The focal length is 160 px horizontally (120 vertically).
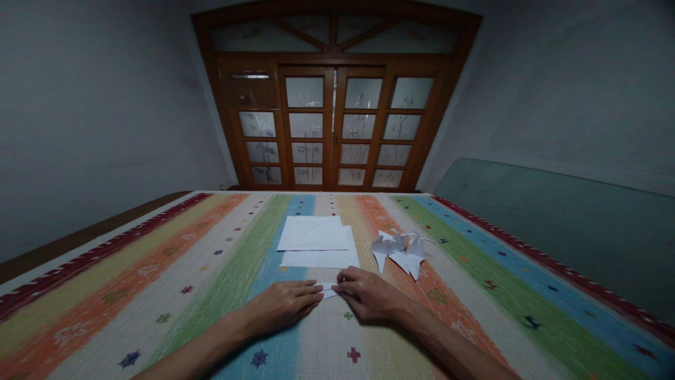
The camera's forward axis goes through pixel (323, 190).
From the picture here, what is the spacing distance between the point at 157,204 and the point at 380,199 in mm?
1118

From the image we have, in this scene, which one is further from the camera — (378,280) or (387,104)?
(387,104)

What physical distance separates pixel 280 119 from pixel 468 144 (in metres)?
2.053

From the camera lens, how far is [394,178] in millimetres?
2490

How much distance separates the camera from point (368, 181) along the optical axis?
7.998 feet

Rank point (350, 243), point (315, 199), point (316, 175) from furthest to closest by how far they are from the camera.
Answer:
point (316, 175), point (315, 199), point (350, 243)

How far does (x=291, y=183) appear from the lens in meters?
2.563

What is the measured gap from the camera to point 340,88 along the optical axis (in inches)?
69.10

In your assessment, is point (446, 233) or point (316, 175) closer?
point (446, 233)

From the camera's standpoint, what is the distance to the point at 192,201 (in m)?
0.795

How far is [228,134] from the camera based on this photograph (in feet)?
6.965

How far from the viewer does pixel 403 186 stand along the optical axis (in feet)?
8.734

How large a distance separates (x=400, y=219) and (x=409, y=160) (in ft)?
6.656

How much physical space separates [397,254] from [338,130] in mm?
2010

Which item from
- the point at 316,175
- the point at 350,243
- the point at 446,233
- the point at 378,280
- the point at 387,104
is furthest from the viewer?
the point at 316,175

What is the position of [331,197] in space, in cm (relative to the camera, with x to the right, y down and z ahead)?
(4.4, 4.5, 85.4)

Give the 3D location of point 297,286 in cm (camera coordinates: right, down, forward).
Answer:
(-5.1, 25.4, 32.8)

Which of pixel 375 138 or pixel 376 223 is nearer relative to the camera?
pixel 376 223

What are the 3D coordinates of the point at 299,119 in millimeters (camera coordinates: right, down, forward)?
(-285, -1134, 1959)

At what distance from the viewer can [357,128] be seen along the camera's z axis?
78.86 inches

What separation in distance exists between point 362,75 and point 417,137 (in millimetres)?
1112

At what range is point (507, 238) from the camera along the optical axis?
1.876ft

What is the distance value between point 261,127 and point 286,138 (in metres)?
0.329
